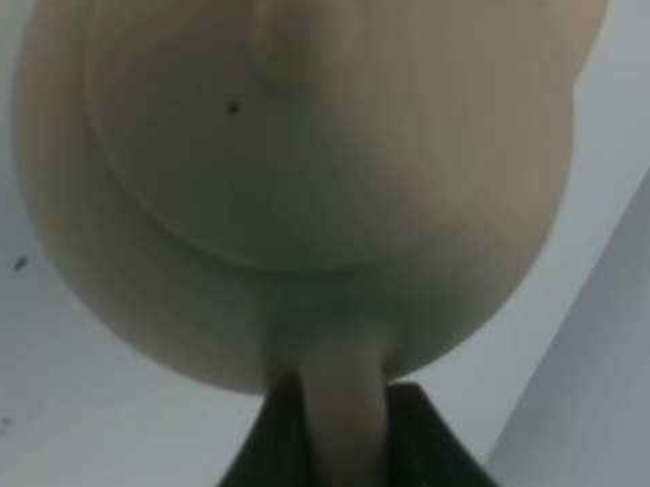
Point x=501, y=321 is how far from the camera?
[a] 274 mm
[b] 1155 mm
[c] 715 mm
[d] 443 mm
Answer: [d]
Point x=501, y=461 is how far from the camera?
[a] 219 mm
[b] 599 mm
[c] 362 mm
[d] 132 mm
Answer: [b]
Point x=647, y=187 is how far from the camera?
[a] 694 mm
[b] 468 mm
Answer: [b]
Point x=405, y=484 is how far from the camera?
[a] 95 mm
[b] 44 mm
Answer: [a]
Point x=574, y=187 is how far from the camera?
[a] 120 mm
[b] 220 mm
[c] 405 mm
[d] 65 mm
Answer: [c]
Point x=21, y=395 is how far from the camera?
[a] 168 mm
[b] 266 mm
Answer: [b]
